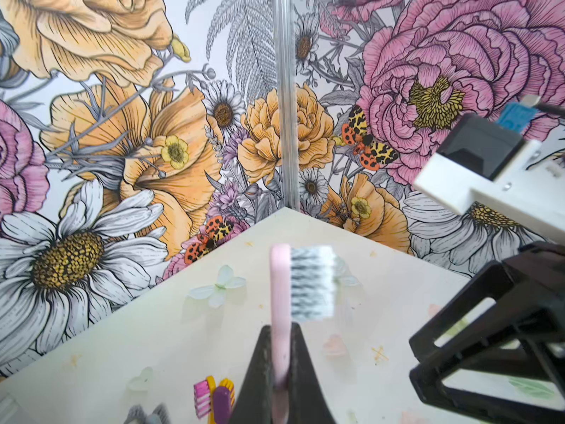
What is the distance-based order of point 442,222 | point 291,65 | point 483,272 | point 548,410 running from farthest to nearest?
point 291,65, point 442,222, point 483,272, point 548,410

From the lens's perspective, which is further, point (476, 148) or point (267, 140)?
point (267, 140)

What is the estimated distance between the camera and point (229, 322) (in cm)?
43.8

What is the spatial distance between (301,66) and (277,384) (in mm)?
687

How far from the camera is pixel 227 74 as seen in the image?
0.54m

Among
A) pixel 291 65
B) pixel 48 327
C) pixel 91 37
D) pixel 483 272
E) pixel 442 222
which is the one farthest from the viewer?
pixel 291 65

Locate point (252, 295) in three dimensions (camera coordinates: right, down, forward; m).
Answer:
(-0.062, 0.157, 0.487)

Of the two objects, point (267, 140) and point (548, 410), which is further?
point (267, 140)

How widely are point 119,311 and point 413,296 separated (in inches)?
22.45

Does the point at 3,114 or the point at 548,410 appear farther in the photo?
the point at 3,114

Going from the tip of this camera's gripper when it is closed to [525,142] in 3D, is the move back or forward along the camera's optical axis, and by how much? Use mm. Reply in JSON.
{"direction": "forward", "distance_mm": 18}

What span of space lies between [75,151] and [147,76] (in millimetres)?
170

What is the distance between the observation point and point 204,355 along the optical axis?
389mm

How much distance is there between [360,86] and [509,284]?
1.663 feet

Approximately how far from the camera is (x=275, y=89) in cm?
65.8

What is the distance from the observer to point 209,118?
53.2 cm

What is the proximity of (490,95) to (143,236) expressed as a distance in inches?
27.36

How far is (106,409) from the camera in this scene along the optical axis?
0.33 meters

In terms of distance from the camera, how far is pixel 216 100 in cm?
53.4

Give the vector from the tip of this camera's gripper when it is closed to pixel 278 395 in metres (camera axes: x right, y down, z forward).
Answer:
(-0.001, 0.004, -0.023)

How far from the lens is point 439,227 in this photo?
0.55 meters

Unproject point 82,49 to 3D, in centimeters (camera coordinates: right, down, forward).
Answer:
(-30.3, -23.1, 35.2)

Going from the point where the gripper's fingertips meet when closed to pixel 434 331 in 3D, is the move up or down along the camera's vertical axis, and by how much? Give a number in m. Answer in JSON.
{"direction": "down", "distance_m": 0.028}

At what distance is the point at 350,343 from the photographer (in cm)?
39.0

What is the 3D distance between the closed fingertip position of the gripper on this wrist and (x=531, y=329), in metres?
0.11

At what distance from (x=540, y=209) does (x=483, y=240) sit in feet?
1.63

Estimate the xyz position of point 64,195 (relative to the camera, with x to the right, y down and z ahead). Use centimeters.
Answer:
(-35.2, -2.6, 38.2)
